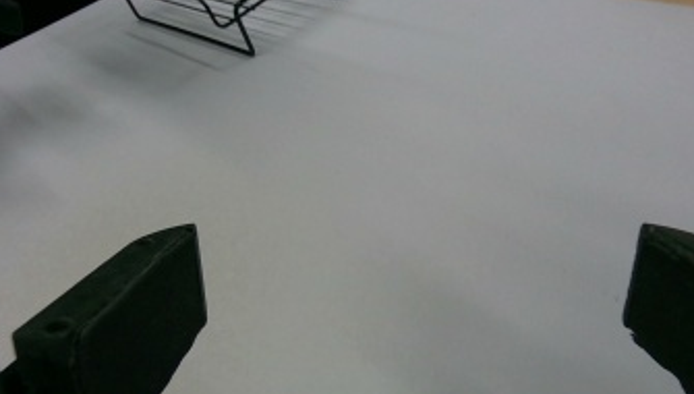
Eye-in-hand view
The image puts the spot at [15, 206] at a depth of 30.8 cm.
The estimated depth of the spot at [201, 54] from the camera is 39.9 cm.
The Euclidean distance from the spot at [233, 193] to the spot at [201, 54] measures 18.9 cm.
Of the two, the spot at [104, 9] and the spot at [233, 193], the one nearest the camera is the spot at [233, 193].
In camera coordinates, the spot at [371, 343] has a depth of 18.3 cm.
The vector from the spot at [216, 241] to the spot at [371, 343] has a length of 10.6 cm.
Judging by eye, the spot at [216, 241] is 24.4 cm from the camera.
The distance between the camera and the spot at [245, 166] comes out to 28.0 cm.
